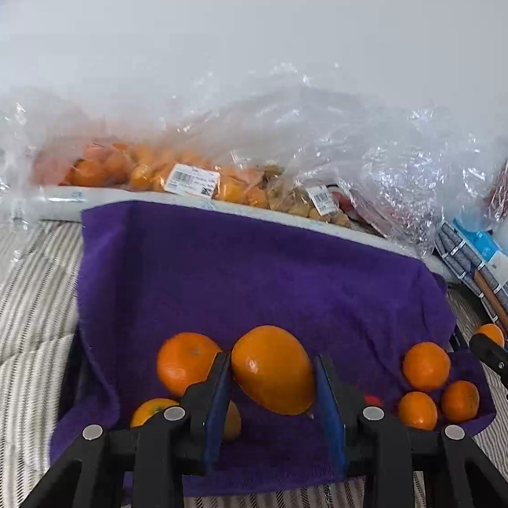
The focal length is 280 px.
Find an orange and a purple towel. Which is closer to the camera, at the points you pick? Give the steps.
Orange: pixel (271, 364), depth: about 10.7 cm
Purple towel: pixel (163, 271), depth: about 20.9 cm
Comparison: 10.7 < 20.9
Closer: orange
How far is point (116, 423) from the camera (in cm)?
11.3
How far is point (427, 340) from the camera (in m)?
0.25
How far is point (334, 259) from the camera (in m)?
0.27
